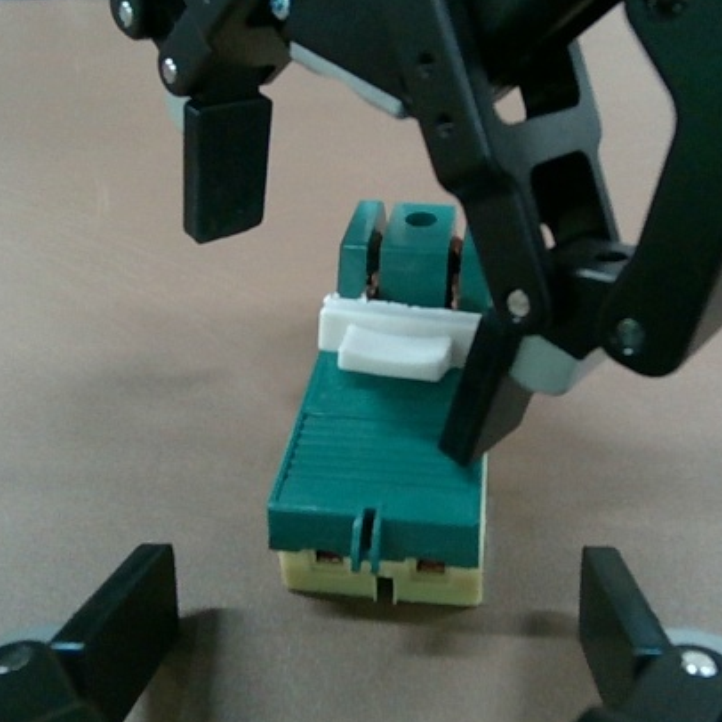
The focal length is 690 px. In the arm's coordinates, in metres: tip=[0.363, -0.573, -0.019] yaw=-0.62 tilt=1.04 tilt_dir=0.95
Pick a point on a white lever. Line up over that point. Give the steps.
White lever: pixel (393, 347)
Going straight down, the gripper lands at: (378, 588)
Error right in the image ≈ 0.006 m
Error up in the image ≈ 0.021 m
Image right, in the arm's axes = (cos(yaw), sin(yaw)) = (cos(-0.62), sin(-0.62)) = (0.814, -0.581)
Image up, in the arm's axes = (-sin(yaw), cos(yaw)) = (0.581, 0.814)
Move = error right · image right + error up · image up = 0.006 · (0.814, -0.581) + 0.021 · (0.581, 0.814) = (0.017, 0.014) m
Target = tip + move = (0.363, -0.573) + (0.017, 0.014) = (0.380, -0.559) m
Length of the move = √(0.017² + 0.014²) = 0.022 m
Already lined up (within 0.02 m)? 0.022 ≥ 0.02, so no
